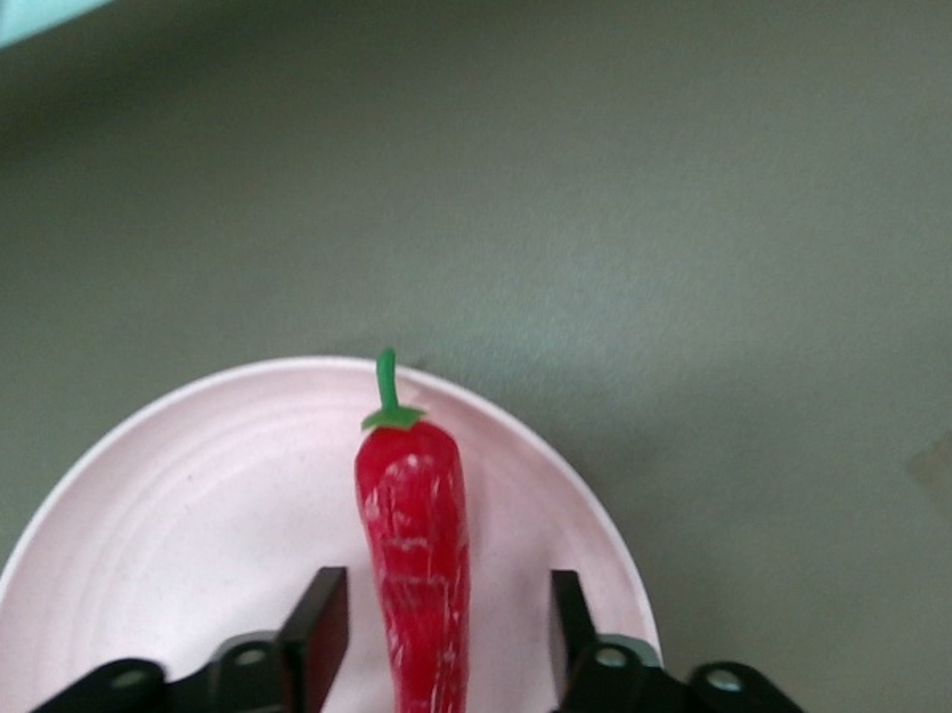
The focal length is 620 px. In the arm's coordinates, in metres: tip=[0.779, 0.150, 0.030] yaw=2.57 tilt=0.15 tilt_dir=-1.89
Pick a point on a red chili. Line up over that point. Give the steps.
Red chili: at (413, 568)
Where the gripper would land: (449, 593)
Offset right in the image ≈ -0.009 m
Offset up in the image ≈ 0.007 m
Image right, in the arm's axes = (cos(yaw), sin(yaw)) = (cos(2.57), sin(2.57)) = (-0.841, 0.541)
Image up, in the arm's axes = (-sin(yaw), cos(yaw)) = (-0.541, -0.841)
Move = offset right · image right + offset up · image up = -0.009 · (-0.841, 0.541) + 0.007 · (-0.541, -0.841) = (0.004, -0.011) m
Goal = tip + move = (0.779, 0.150) + (0.004, -0.011) = (0.783, 0.139) m
Length of the move = √(0.004² + (-0.011)²) = 0.012 m
Already lined up (within 0.02 m)? 0.012 < 0.02, so yes
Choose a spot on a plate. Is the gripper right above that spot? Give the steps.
Plate: at (180, 535)
Where the gripper would land: (449, 593)
Offset right in the image ≈ -0.092 m
Offset up in the image ≈ 0.010 m
Image right, in the arm's axes = (cos(yaw), sin(yaw)) = (cos(2.57), sin(2.57)) = (-0.841, 0.541)
Image up, in the arm's axes = (-sin(yaw), cos(yaw)) = (-0.541, -0.841)
Move = offset right · image right + offset up · image up = -0.092 · (-0.841, 0.541) + 0.010 · (-0.541, -0.841) = (0.072, -0.058) m
Goal = tip + move = (0.779, 0.150) + (0.072, -0.058) = (0.851, 0.092) m
Length of the move = √(0.072² + (-0.058)²) = 0.092 m
Lined up (within 0.02 m)? 0.092 ≥ 0.02, so no
